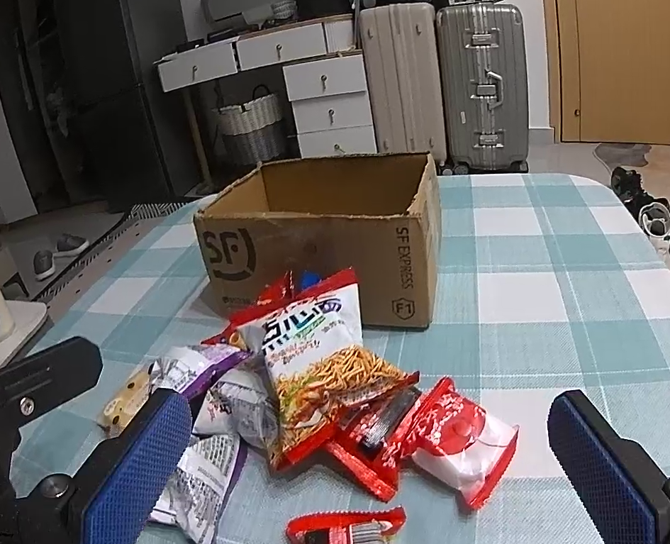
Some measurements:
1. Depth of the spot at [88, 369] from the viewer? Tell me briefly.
Estimated at 14 cm.
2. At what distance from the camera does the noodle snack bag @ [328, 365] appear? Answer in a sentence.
It's roughly 25 cm from the lens.
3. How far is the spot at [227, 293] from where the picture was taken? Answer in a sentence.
The camera is 43 cm from the spot at [227, 293].
